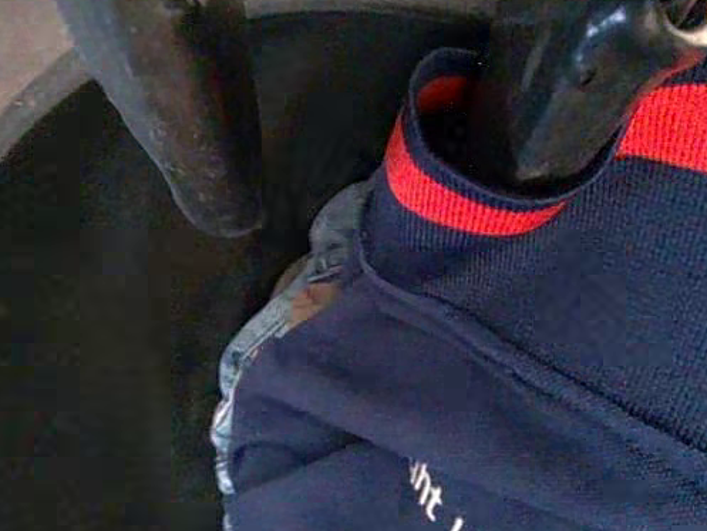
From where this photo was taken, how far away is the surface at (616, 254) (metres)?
0.092 metres

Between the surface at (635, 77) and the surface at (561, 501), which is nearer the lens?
the surface at (635, 77)

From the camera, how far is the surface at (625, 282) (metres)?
0.091 metres

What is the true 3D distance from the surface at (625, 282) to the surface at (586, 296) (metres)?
0.006 metres

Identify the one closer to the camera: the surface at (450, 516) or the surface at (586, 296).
the surface at (586, 296)

